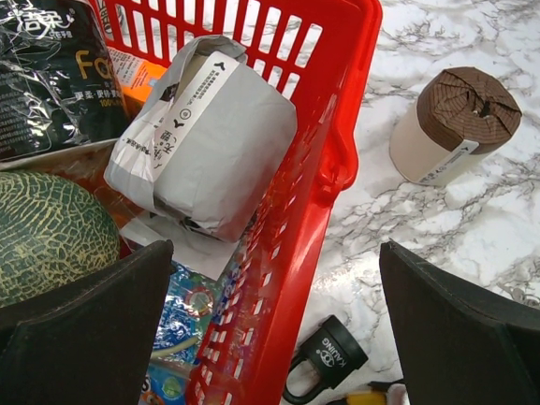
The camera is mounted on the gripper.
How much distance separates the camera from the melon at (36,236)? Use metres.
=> 0.217
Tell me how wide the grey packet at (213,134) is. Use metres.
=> 0.110
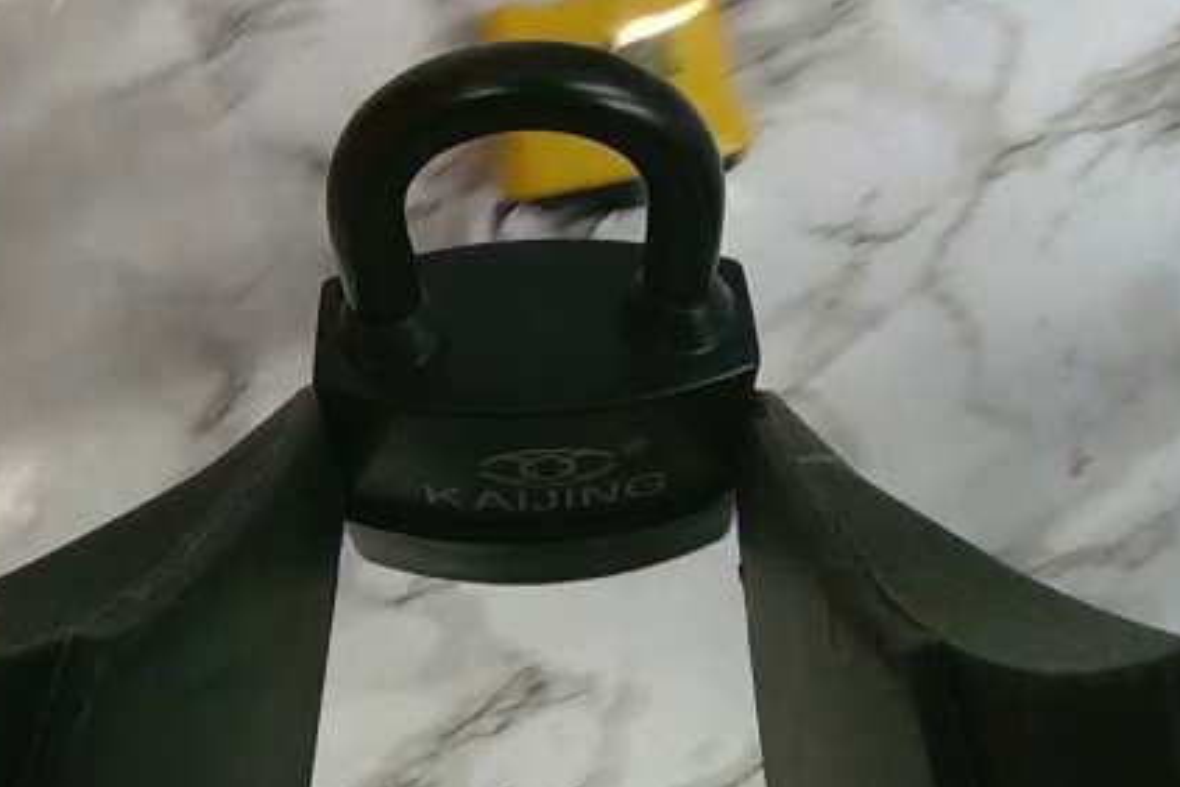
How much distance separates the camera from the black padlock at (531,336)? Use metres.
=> 0.132
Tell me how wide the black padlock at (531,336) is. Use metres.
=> 0.054
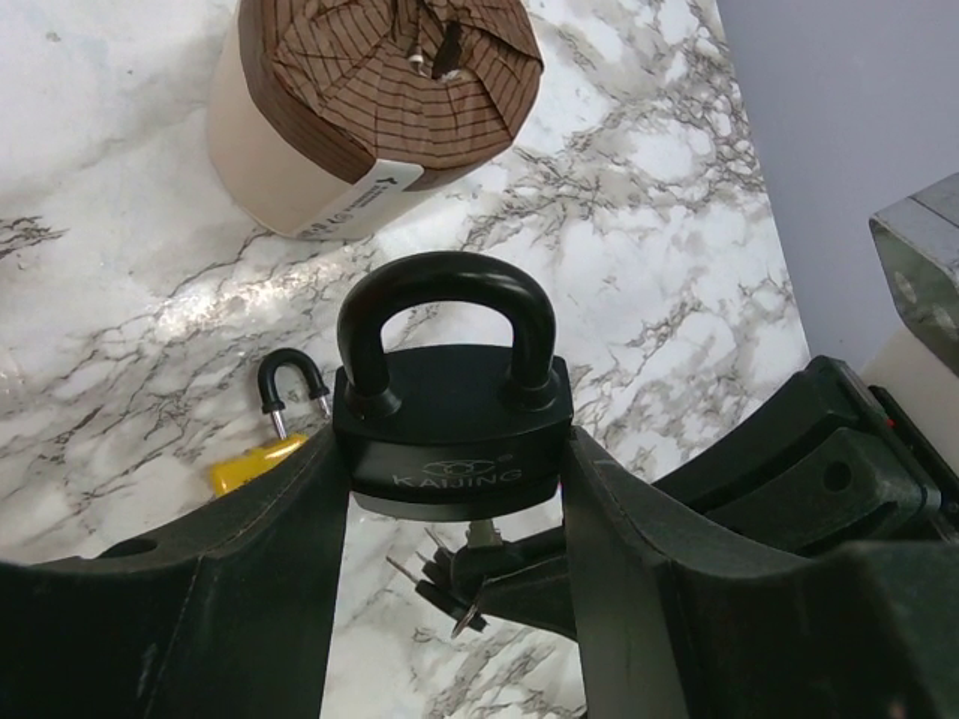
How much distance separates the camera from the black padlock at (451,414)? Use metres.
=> 0.128
